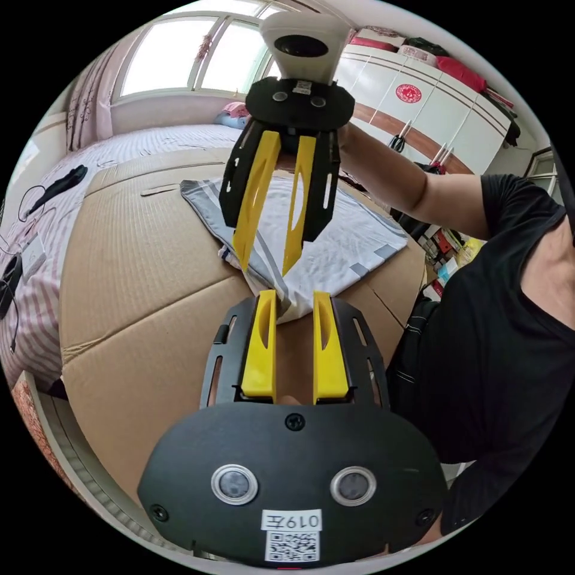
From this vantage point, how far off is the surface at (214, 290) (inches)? 9.3 inches
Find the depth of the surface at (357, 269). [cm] 37.2 centimetres
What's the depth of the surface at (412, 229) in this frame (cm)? 175.9 centimetres
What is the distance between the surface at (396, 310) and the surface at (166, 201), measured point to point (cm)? 63.5 centimetres
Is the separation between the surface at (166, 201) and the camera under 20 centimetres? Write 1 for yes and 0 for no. 0
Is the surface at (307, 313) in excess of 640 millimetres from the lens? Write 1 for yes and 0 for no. 0
